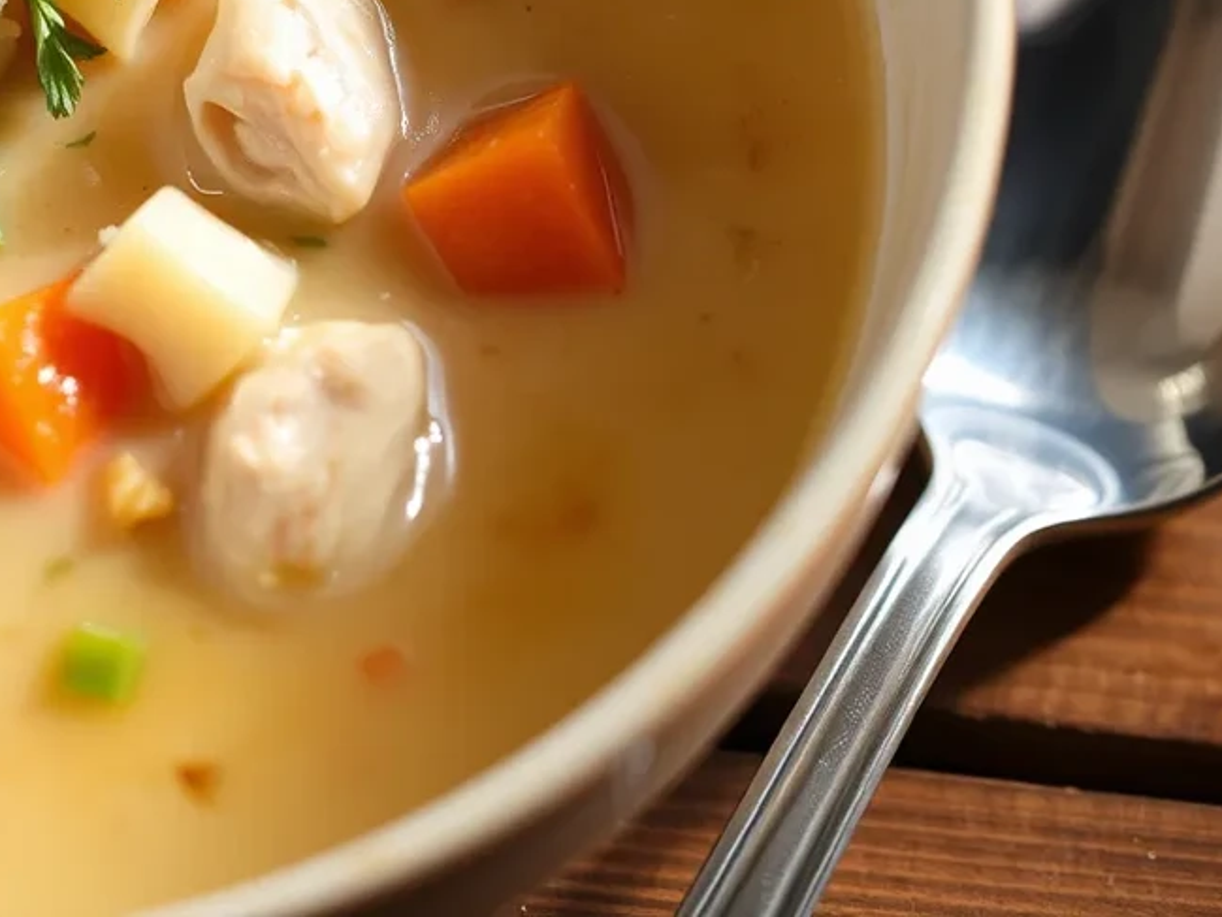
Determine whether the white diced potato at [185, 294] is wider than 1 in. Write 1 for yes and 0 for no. 0
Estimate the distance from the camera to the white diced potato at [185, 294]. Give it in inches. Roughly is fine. 11 in
